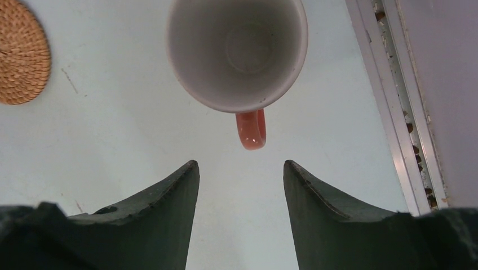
The off-center distance of the round cork coaster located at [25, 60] from the gripper centerline is 7.9 inches to the left.
Depth-wise, along the approach, the round cork coaster lies in front of the fingers by 4.5 inches.
The along-axis distance from the fingertips to the pink ceramic mug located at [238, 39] works out to 4.1 inches.
